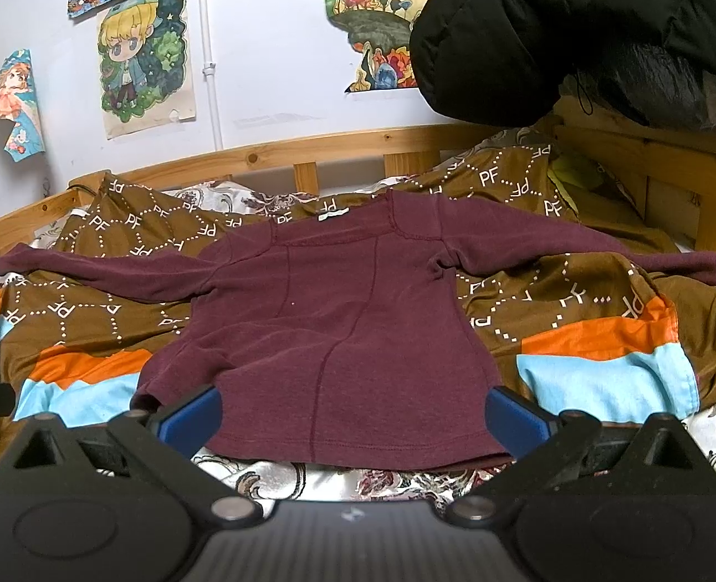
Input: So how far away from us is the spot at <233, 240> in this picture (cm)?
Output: 68.6
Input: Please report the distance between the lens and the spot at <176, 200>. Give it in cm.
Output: 73.3
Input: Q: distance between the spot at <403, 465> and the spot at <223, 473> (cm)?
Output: 13.8
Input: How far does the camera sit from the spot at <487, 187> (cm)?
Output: 62.7
